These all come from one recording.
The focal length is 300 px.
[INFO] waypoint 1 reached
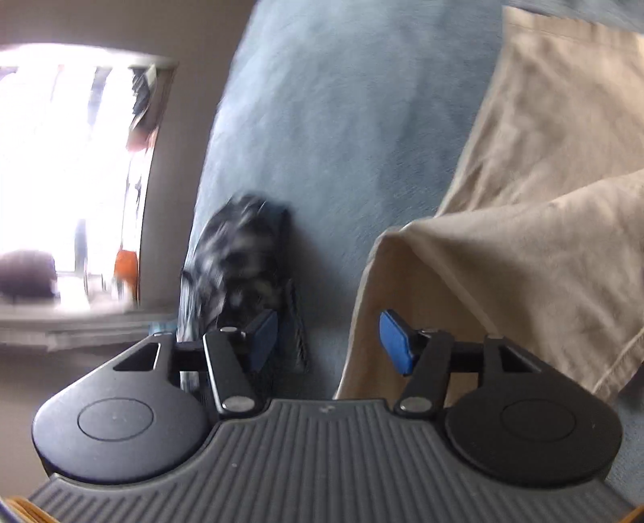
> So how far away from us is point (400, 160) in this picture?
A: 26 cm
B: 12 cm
A
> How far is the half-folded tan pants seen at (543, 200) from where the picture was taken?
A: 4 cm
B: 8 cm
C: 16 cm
C
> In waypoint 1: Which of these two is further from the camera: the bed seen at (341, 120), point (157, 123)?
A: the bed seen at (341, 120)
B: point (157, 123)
B
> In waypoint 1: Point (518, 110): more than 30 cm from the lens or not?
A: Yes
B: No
B
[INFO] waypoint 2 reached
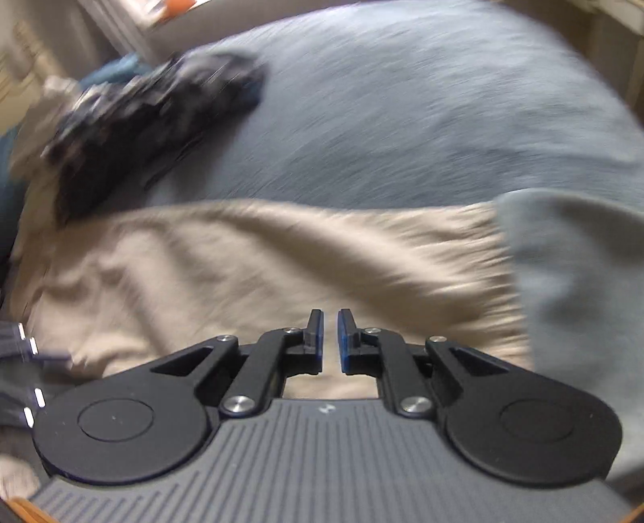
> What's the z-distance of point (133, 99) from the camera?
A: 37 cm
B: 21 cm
A
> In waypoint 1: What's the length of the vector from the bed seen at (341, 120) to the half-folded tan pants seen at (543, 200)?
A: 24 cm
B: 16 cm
A
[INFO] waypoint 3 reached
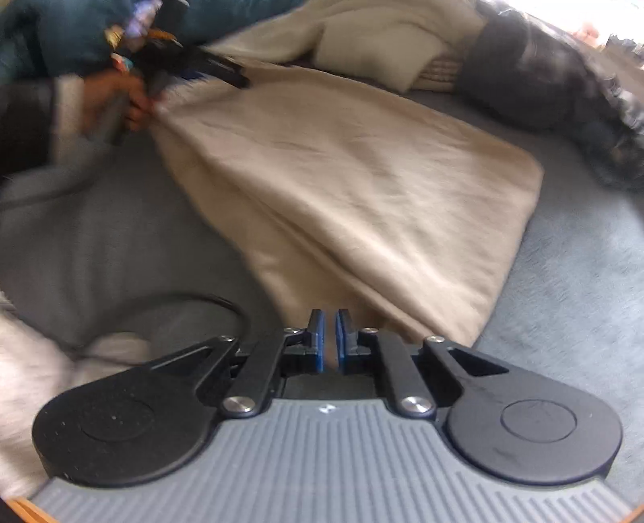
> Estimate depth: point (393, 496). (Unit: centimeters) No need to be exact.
4 cm
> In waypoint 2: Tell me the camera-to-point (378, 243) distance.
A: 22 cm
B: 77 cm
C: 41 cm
A
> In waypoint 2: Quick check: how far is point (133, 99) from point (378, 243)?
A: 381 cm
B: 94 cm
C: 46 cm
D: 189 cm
C
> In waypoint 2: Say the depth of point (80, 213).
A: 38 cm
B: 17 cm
A
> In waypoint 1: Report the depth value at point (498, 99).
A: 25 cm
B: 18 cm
B
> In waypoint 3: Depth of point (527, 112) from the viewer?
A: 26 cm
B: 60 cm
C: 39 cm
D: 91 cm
A
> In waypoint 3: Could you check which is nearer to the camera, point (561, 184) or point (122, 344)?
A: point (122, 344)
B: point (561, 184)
A
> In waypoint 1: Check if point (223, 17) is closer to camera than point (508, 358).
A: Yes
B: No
B
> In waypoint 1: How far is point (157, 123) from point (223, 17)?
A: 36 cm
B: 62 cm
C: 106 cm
B
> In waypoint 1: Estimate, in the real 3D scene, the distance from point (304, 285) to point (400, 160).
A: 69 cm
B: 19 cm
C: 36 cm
B
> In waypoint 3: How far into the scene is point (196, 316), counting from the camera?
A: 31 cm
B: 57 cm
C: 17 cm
C
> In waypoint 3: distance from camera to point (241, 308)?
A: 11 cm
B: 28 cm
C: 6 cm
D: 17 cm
D
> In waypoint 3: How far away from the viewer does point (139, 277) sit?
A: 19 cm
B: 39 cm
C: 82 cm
A
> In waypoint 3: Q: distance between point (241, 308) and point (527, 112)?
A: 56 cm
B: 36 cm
B
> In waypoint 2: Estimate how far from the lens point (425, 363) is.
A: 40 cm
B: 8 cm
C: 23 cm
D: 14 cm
B
